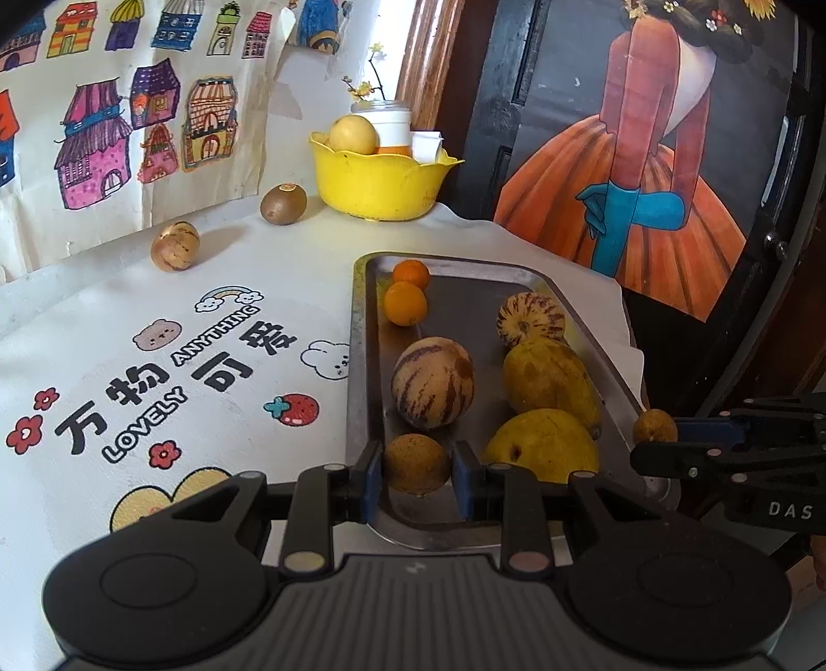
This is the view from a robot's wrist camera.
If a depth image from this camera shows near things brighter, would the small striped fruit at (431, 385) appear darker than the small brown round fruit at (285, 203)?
No
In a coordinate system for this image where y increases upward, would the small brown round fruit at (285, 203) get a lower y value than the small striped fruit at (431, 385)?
No
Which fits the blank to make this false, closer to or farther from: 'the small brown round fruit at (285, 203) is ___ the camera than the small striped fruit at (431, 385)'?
Closer to
